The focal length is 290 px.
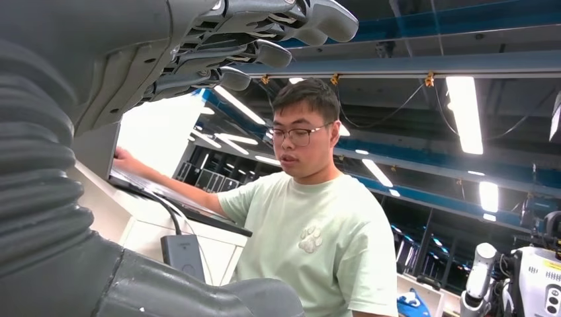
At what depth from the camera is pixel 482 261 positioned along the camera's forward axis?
57.12 inches

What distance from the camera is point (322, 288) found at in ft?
1.968
